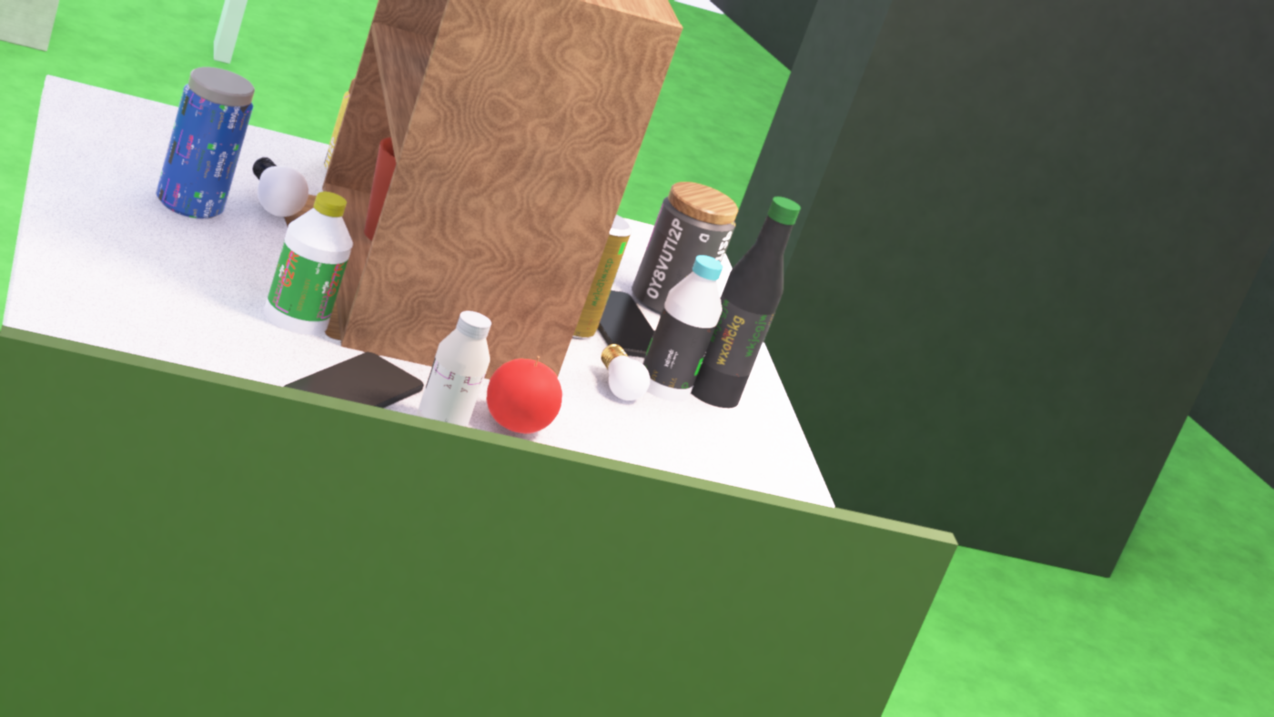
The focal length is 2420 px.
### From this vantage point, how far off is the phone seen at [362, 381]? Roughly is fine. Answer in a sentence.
The image puts the phone seen at [362, 381] at a depth of 2.3m.

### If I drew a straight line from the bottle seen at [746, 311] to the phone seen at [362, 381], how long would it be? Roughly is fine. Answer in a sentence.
As the crow flies, the bottle seen at [746, 311] to the phone seen at [362, 381] is 0.4m.

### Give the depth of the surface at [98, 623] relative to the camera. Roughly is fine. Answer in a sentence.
Relative to the camera, the surface at [98, 623] sits at a depth of 2.1m.

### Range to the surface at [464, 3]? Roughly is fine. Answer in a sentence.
From where the picture was taken, the surface at [464, 3] is about 2.3m away.

